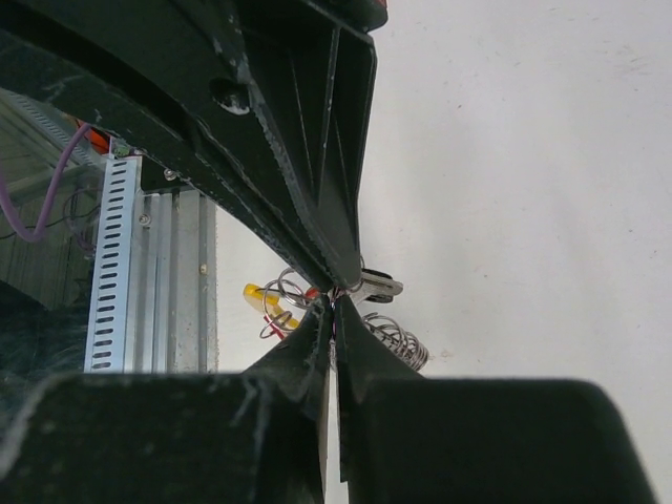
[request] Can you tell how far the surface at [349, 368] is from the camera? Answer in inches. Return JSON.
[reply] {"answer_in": 3.3}
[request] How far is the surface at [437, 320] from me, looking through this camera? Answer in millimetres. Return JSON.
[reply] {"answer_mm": 365}
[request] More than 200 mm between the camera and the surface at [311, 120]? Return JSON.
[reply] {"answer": false}
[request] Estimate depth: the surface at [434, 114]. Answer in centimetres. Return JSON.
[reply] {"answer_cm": 44.4}
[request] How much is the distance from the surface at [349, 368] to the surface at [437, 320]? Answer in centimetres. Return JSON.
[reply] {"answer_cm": 29.8}
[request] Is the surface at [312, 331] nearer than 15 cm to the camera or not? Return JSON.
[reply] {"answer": true}
